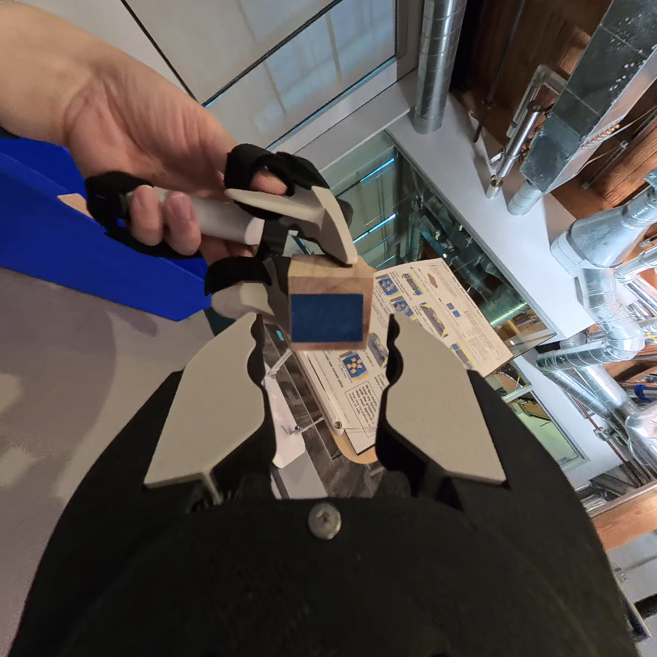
[INFO] point 303,137 depth from viewpoint (centimeters): 315
[INFO] point 33,570 observed depth (centimeters): 18
[INFO] point 612,137 depth estimate (centimeters): 216
[INFO] range to point 332,157 (centimeters): 316
[INFO] point 329,206 distance from viewpoint (centimeters): 15
[INFO] est. distance point 612,137 to point 33,570 (centimeters): 353
[INFO] measured depth of point 191,265 (centimeters): 48
[INFO] point 363,445 depth estimate (centimeters): 45
